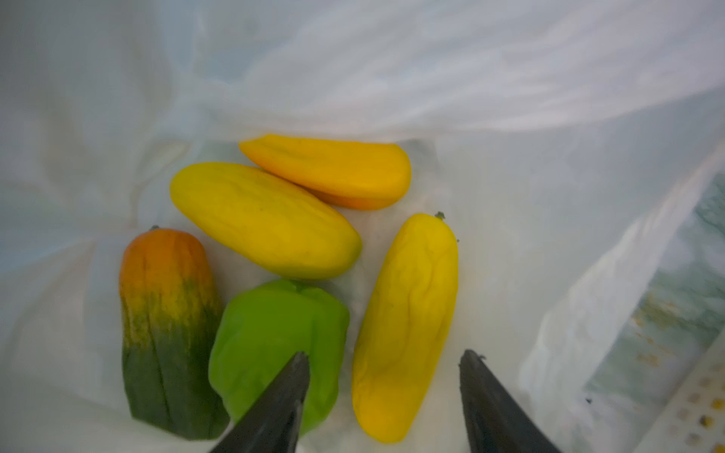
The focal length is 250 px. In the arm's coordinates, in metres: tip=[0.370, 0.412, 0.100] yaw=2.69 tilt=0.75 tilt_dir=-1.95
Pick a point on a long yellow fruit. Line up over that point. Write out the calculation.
Long yellow fruit: at (408, 325)
Spot straight below the gripper: (385, 343)
Offset right in the picture: about 0.013 m
Offset up in the picture: about 0.008 m
Picture right, in the arm's axes = (cos(yaw), sin(yaw)) = (cos(2.69), sin(2.69)) = (-0.900, 0.436)
Picture up, in the arm's axes = (-sin(yaw), cos(yaw)) = (-0.436, -0.900)
Move = offset right * picture right + offset up * picture up = 0.013 * (-0.900, 0.436) + 0.008 * (-0.436, -0.900) = (-0.015, -0.002) m
New position = tip + move = (0.370, 0.412) + (-0.015, -0.002) = (0.355, 0.410) m
Length of the move = sqrt((-0.015)^2 + (-0.002)^2) = 0.015 m
Lined up to begin with (within 0.02 m)? 0.015 < 0.02, so yes
